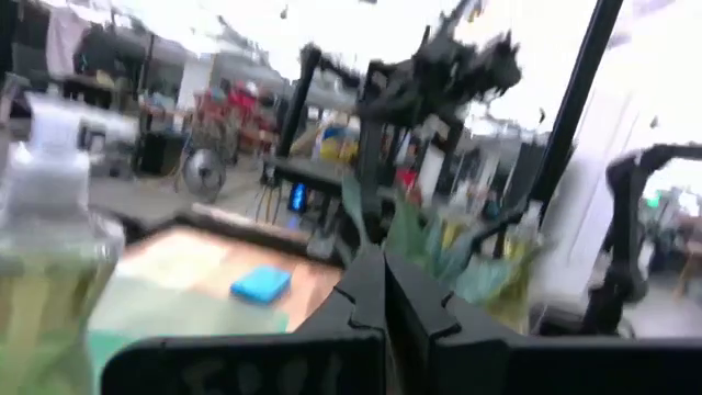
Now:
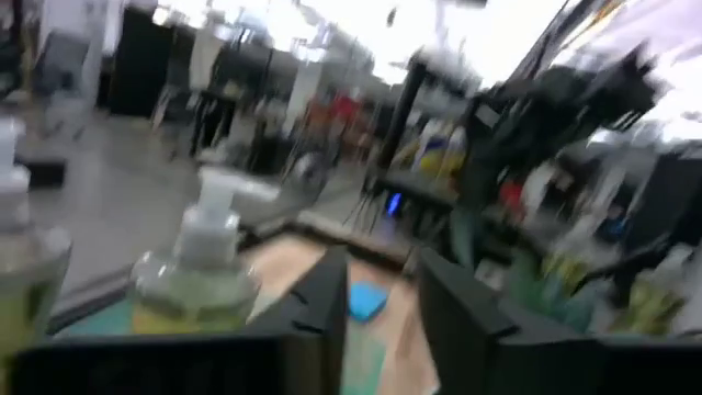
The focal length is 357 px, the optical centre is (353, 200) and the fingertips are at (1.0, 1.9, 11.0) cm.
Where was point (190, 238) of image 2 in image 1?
[23, 182]
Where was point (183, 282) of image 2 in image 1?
[19, 233]
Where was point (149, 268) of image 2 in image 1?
out of view
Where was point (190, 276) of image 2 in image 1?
[29, 226]
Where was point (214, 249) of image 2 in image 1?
[58, 193]
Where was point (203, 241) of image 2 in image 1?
[41, 184]
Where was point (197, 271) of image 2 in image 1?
[38, 220]
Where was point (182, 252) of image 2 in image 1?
[13, 198]
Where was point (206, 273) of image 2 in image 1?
[49, 221]
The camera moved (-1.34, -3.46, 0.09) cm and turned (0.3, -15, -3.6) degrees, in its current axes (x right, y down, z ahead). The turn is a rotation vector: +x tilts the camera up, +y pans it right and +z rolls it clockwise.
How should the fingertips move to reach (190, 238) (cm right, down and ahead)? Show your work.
Same point in image 1: (23, 182)
Lens distortion: small
Without the rotation = (23, 182) rotated by (-0.3, 15, 3.6) degrees = (167, 172)
Disparity in y = 172 − 238 = -66 px
Pixels from centre = 172 − 200 = -28 px
Depth = (focal length × move down − pixels from centre × move ahead) ÷ disparity = (357 × (-3.46) − (-28) × 0.09) ÷ (-66) = (-1235.22 − (-2.52)) ÷ (-66) = -1232.7 ÷ (-66) = 18.7 cm
Right of the camera = (x − centre x) × depth ÷ focal length = (190 − 353) × 18.7 ÷ 357 = -8.5 cm
Down from the camera = (y − centre y) × depth ÷ focal length = (238 − 200) × 18.7 ÷ 357 = 2.0 cm
From the fingertips = (right, down, depth) − fingertips = (-8.5, 2.0, 18.7) − (1.0, 1.9, 11.0) = (-9.5, 0.1, 7.7) cm
Between the fingers? no
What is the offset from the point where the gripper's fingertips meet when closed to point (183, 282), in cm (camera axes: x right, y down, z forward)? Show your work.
Same point in image 1: (19, 233)
Lens distortion: small
Without the rotation = (19, 233) rotated by (-0.3, 15, 3.6) degrees = (161, 214)
Disparity in y = 214 − 282 = -68 px
Pixels from centre = 214 − 200 = 14 px
Depth = (focal length × move down − pixels from centre × move ahead) ÷ disparity = (357 × (-3.46) − 14 × 0.09) ÷ (-68) = (-1235.22 − 1.26) ÷ (-68) = -1236.48 ÷ (-68) = 18.2 cm
Right of the camera = (x − centre x) × depth ÷ focal length = (183 − 353) × 18.2 ÷ 357 = -8.7 cm
Down from the camera = (y − centre y) × depth ÷ focal length = (282 − 200) × 18.2 ÷ 357 = 4.2 cm
From the fingertips = (right, down, depth) − fingertips = (-8.7, 4.2, 18.2) − (1.0, 1.9, 11.0) = (-9.7, 2.3, 7.2) cm
Between the fingers? no
